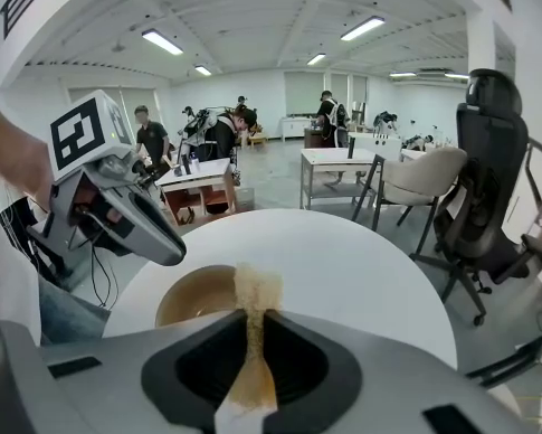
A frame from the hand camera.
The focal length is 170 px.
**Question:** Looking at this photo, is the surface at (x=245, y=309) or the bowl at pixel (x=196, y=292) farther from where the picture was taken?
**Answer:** bowl at pixel (x=196, y=292)

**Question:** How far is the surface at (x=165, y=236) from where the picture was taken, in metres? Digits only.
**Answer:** 0.160

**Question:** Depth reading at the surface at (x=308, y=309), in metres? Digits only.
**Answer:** 0.199

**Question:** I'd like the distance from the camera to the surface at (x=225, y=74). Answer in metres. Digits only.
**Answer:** 4.250

